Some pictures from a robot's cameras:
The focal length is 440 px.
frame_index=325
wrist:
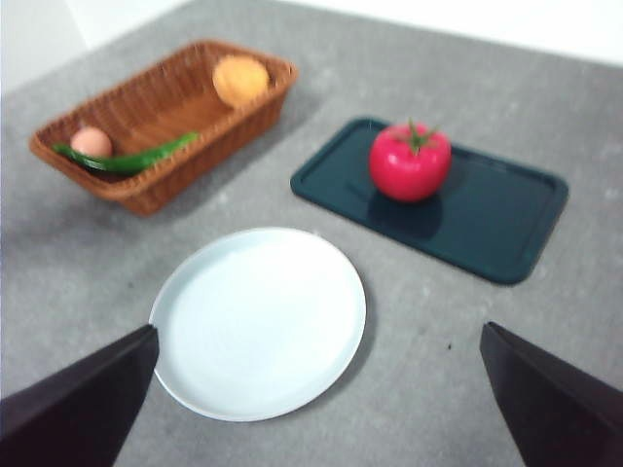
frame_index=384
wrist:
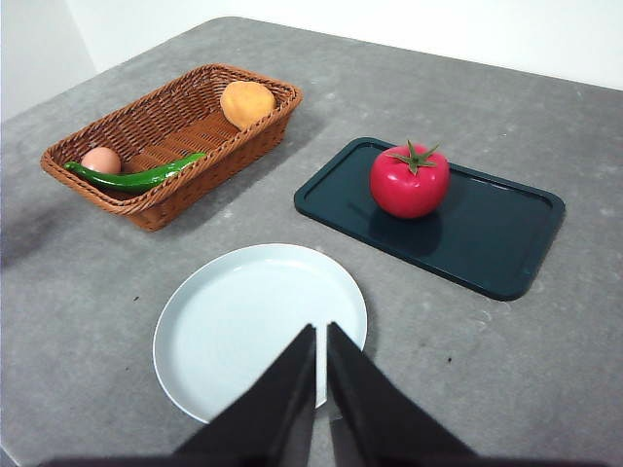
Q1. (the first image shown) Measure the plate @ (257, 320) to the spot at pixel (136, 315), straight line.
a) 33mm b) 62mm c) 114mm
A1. c)

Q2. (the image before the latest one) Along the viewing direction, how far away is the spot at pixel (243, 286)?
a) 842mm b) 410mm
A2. b)

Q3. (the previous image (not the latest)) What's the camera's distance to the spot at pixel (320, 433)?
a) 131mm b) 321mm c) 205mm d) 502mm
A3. b)

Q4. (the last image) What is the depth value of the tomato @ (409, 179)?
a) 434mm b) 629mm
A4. a)

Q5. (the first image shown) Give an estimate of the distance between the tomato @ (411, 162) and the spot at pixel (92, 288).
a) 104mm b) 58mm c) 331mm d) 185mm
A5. c)

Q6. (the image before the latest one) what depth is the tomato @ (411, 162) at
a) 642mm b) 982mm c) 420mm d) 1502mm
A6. c)

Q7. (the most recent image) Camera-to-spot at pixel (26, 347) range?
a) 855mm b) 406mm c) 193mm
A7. b)

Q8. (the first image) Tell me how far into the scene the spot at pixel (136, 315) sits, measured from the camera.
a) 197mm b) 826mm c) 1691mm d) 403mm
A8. d)

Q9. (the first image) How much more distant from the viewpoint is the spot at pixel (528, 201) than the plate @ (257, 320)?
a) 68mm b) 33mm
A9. a)

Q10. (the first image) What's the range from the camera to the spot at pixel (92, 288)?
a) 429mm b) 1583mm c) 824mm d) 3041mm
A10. a)

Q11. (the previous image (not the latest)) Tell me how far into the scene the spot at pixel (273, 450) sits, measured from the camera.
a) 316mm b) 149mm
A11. a)

